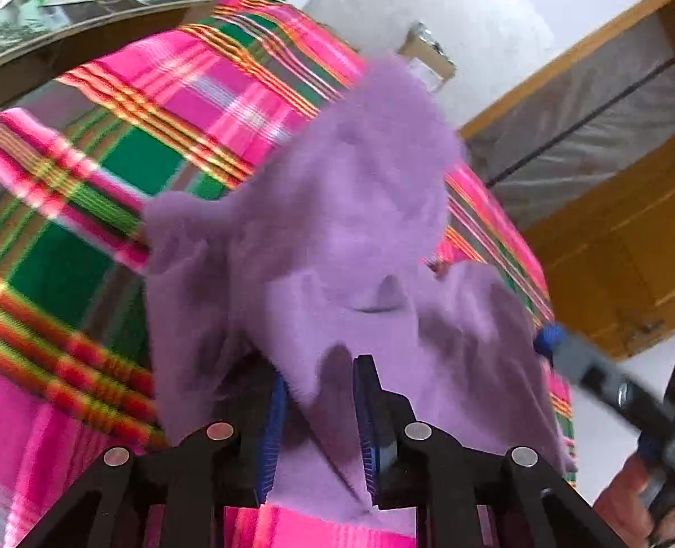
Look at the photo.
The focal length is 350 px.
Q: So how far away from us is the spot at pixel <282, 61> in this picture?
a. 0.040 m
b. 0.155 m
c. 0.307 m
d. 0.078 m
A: c. 0.307 m
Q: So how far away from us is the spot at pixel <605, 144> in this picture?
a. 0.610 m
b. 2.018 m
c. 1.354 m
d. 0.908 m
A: c. 1.354 m
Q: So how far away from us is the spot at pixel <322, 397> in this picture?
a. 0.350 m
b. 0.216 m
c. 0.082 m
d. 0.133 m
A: d. 0.133 m
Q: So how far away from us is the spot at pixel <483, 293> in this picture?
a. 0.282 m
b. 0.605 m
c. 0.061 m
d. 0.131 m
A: a. 0.282 m
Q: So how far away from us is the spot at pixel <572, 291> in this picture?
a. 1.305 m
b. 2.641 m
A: a. 1.305 m
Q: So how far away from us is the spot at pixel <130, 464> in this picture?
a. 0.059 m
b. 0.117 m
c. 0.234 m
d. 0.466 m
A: a. 0.059 m
